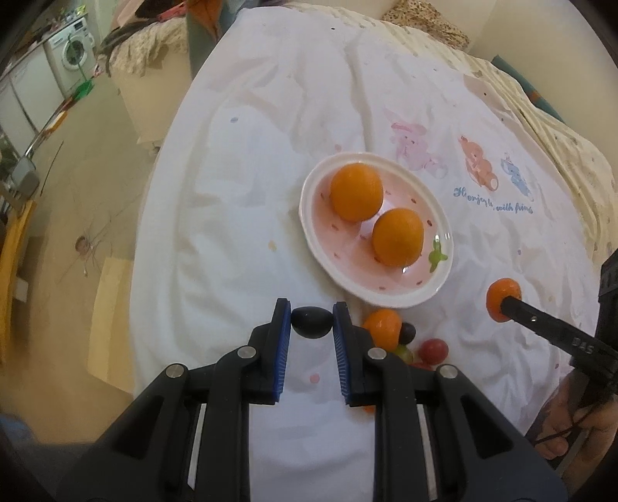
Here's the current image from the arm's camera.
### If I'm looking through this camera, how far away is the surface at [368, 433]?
166 millimeters.

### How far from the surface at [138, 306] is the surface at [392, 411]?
260 millimeters.

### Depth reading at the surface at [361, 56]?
415 millimeters.

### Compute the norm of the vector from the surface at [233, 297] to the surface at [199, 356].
60 millimeters.

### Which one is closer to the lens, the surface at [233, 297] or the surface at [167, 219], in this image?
The surface at [233, 297].

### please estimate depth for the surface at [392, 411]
53 millimeters.

